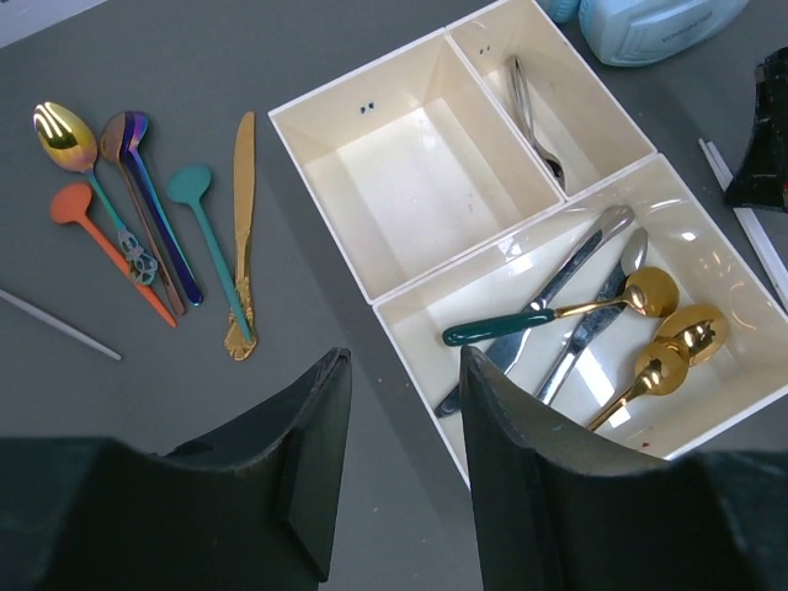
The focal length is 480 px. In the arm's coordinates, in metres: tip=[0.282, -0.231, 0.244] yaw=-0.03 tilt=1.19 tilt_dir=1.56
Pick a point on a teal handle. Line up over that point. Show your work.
Teal handle: at (496, 326)
Going straight down, the gripper lands at: (422, 414)
Offset right in the image ≈ 0.056 m
Offset up in the image ≈ 0.062 m
Image right, in the arm's axes = (cos(yaw), sin(yaw)) = (cos(-0.03), sin(-0.03)) = (1.000, -0.030)
Image up, in the arm's axes = (-sin(yaw), cos(yaw)) = (0.030, 1.000)
Move = offset right × image right + offset up × image up = 0.056 × (1.000, -0.030) + 0.062 × (0.030, 1.000) = (0.058, 0.060) m
New position = tip + move = (0.282, -0.231) + (0.058, 0.060) = (0.340, -0.171) m
Distance to move = √(0.058² + 0.060²) = 0.083 m
Lined up to begin with (within 0.02 m)? 0.083 ≥ 0.02, so no
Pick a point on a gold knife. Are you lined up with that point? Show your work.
Gold knife: at (239, 347)
Going straight down, the gripper lands at: (422, 414)
Offset right in the image ≈ -0.145 m
Offset up in the image ≈ 0.051 m
Image right, in the arm's axes = (cos(yaw), sin(yaw)) = (cos(-0.03), sin(-0.03)) = (1.000, -0.030)
Image up, in the arm's axes = (-sin(yaw), cos(yaw)) = (0.030, 1.000)
Move = offset right × image right + offset up × image up = -0.145 × (1.000, -0.030) + 0.051 × (0.030, 1.000) = (-0.143, 0.055) m
New position = tip + move = (0.282, -0.231) + (-0.143, 0.055) = (0.139, -0.176) m
Distance to move = √((-0.143)² + 0.055²) = 0.153 m
Lined up (within 0.02 m)? 0.153 ≥ 0.02, so no
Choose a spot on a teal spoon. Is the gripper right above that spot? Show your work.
Teal spoon: at (190, 184)
Going straight down, the gripper lands at: (422, 414)
Offset right in the image ≈ -0.199 m
Offset up in the image ≈ 0.192 m
Image right, in the arm's axes = (cos(yaw), sin(yaw)) = (cos(-0.03), sin(-0.03)) = (1.000, -0.030)
Image up, in the arm's axes = (-sin(yaw), cos(yaw)) = (0.030, 1.000)
Move = offset right × image right + offset up × image up = -0.199 × (1.000, -0.030) + 0.192 × (0.030, 1.000) = (-0.193, 0.198) m
New position = tip + move = (0.282, -0.231) + (-0.193, 0.198) = (0.089, -0.033) m
Distance to move = √((-0.193)² + 0.198²) = 0.277 m
Lined up (within 0.02 m)? 0.277 ≥ 0.02, so no
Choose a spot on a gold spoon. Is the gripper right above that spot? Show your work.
Gold spoon: at (67, 140)
Going straight down, the gripper lands at: (422, 414)
Offset right in the image ≈ -0.312 m
Offset up in the image ≈ 0.233 m
Image right, in the arm's axes = (cos(yaw), sin(yaw)) = (cos(-0.03), sin(-0.03)) = (1.000, -0.030)
Image up, in the arm's axes = (-sin(yaw), cos(yaw)) = (0.030, 1.000)
Move = offset right × image right + offset up × image up = -0.312 × (1.000, -0.030) + 0.233 × (0.030, 1.000) = (-0.305, 0.242) m
New position = tip + move = (0.282, -0.231) + (-0.305, 0.242) = (-0.023, 0.011) m
Distance to move = √((-0.305)² + 0.242²) = 0.389 m
Lined up (within 0.02 m)? 0.389 ≥ 0.02, so no
